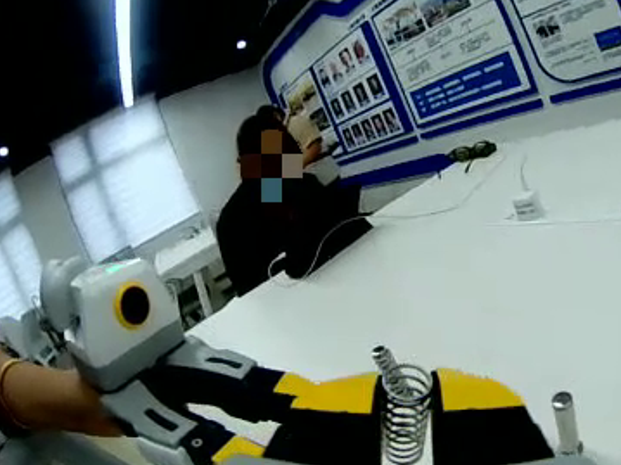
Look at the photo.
Q1. So how far away from us is the point at [144, 215] in this picture, in mm? Just the number.
A1. 4360

Q2. Give an estimate of the distance between the point at [144, 215] and the point at [455, 284]. (in mm) Just the number.
A2. 4588

Q3. Please tell me the depth of the point at [464, 132] as seen from the camera. (in mm) Just the number.
A3. 2528

Q4. What's the camera's distance to the point at [495, 306], in mm? Just the number.
A4. 340

Q5. Estimate the depth separation of the point at [455, 284] relative to the point at [331, 407]. (in mm) Just the number.
A5. 342

